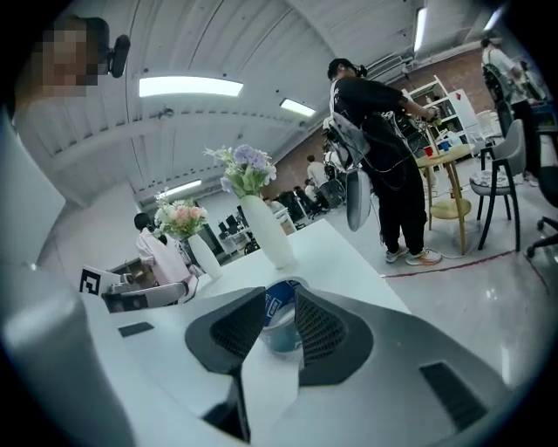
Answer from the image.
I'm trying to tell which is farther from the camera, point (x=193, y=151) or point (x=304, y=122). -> point (x=304, y=122)
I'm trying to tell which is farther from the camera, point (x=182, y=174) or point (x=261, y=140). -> point (x=261, y=140)
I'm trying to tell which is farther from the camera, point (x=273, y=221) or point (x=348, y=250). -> point (x=273, y=221)
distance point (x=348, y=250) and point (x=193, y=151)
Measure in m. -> 3.40 meters
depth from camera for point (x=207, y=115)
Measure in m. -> 1.68 meters
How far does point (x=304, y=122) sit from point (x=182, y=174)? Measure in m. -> 3.76 meters
